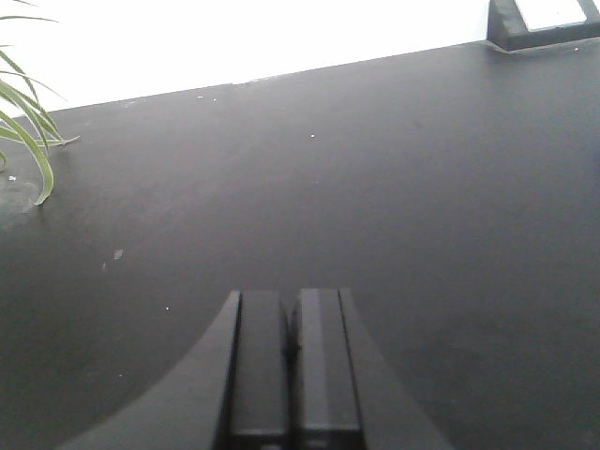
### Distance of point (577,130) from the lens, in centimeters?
46.6 centimeters

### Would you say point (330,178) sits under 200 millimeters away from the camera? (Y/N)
N

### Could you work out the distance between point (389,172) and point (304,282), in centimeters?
17.2 centimeters

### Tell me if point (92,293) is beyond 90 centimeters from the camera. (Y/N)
N

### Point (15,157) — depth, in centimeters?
68.4 centimeters

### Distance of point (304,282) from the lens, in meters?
0.348 meters

